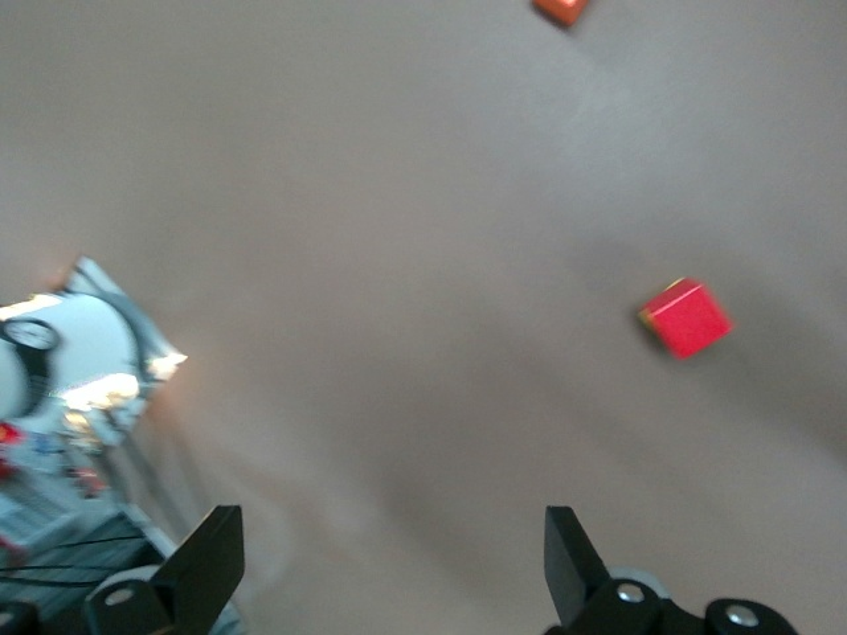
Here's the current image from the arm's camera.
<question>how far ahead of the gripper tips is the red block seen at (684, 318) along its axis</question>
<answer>About 12.9 inches.</answer>
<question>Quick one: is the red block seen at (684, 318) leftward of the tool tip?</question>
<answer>No.</answer>
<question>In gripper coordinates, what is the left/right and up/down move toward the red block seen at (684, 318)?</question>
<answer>Right 10.1 inches, then up 1.5 inches.</answer>
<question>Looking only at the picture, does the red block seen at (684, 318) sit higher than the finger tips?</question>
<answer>Yes.</answer>
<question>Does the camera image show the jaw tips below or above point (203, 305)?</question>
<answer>Below.</answer>
